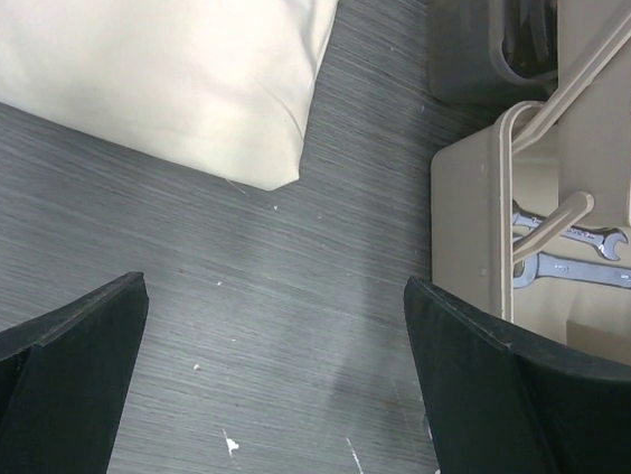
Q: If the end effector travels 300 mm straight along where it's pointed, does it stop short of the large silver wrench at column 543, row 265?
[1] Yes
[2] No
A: 2
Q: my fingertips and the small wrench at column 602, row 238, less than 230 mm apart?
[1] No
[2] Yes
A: 1
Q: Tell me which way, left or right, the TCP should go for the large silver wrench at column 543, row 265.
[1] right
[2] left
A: 1
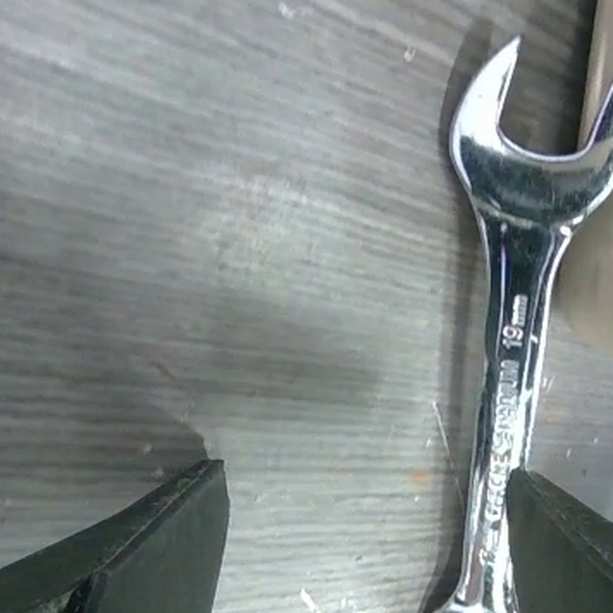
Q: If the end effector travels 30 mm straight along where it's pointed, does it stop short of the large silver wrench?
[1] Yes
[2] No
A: 1
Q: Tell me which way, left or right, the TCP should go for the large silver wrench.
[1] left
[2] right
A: 2
